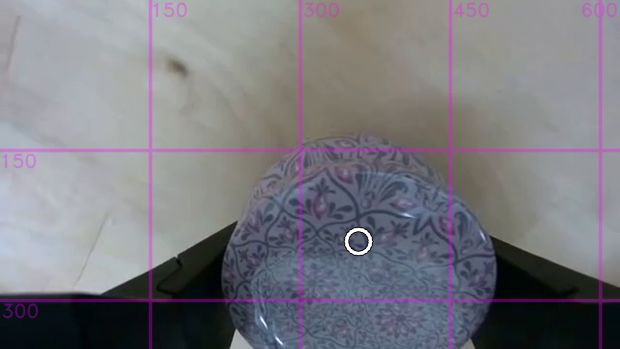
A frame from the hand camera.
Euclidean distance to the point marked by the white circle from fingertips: 4.6 cm
